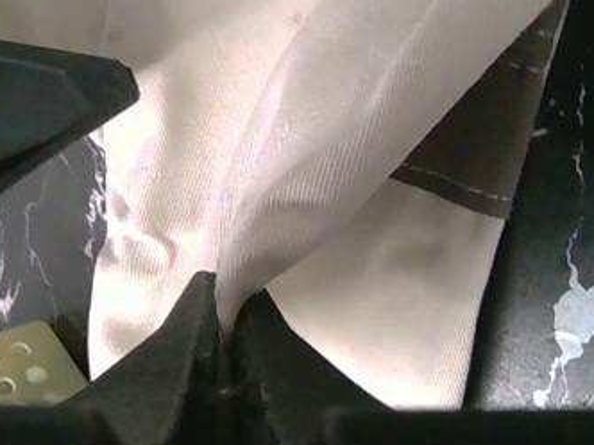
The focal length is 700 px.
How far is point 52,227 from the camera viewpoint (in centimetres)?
31.8

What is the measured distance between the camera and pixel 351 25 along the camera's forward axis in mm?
161

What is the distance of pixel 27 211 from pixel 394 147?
0.788 ft

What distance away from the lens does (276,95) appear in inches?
6.70

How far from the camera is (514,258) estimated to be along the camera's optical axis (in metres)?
0.178

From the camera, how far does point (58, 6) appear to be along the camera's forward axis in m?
0.209

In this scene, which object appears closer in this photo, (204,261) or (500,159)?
(500,159)

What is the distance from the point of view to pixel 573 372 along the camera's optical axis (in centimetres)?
17.5

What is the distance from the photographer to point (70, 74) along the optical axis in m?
0.170

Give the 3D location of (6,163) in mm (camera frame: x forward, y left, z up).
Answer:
(176, 75, 15)

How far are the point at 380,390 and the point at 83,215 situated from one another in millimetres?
163

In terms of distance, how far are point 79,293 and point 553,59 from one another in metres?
0.230

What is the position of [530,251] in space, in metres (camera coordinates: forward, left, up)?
(0.175, -0.056, -0.007)

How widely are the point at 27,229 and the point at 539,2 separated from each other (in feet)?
0.880

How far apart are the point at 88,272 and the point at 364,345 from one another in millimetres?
156

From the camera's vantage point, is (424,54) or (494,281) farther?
(494,281)

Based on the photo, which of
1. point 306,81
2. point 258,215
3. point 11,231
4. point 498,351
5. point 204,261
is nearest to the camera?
point 258,215

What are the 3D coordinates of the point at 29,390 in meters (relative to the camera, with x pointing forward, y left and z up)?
(0.300, 0.117, -0.073)

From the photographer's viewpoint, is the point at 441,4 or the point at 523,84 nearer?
the point at 441,4

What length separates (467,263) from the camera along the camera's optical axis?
182 mm

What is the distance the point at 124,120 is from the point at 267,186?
8.0cm

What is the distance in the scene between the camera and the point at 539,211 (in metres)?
0.171

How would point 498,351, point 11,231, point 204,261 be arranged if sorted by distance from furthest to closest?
point 11,231 → point 204,261 → point 498,351
